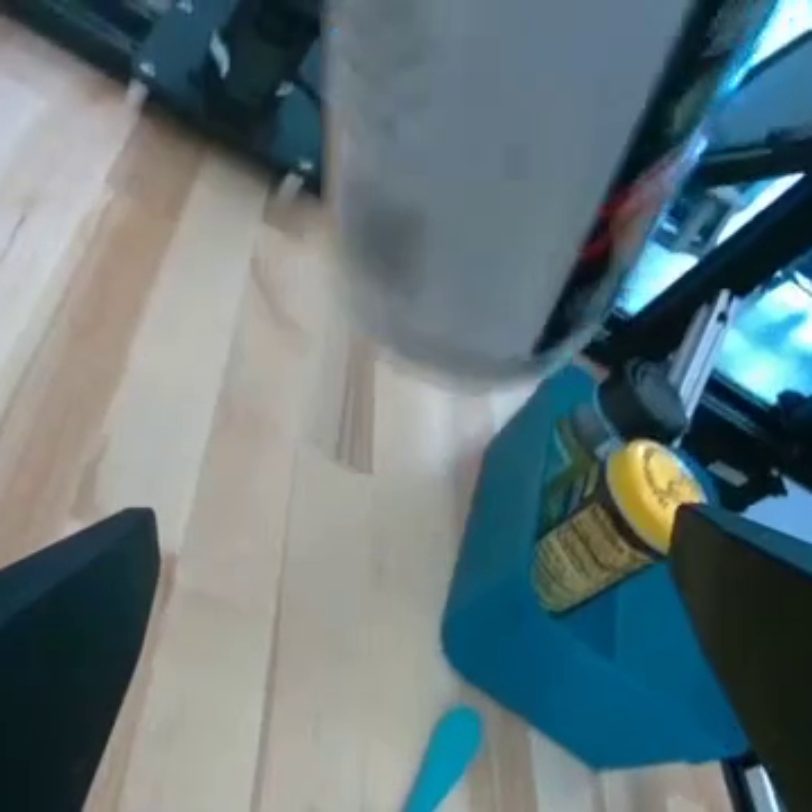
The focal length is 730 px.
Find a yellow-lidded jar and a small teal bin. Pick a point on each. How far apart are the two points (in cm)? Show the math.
Yellow-lidded jar: at (610, 540), depth: about 29.4 cm
Small teal bin: at (598, 673), depth: about 29.1 cm
Gap in the image plane: about 5.3 cm
Depth gap = 29.4 - 29.1 = 0.3 cm
Distance = sqrt(gap in the image plane^2 + depth gap^2) = sqrt(5.3^2 + 0.3^2) = 5.3 cm
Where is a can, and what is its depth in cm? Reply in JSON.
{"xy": [515, 159], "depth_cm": 8.5}
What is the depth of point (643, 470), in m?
0.30
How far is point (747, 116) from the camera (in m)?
2.34
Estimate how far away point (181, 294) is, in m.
0.37
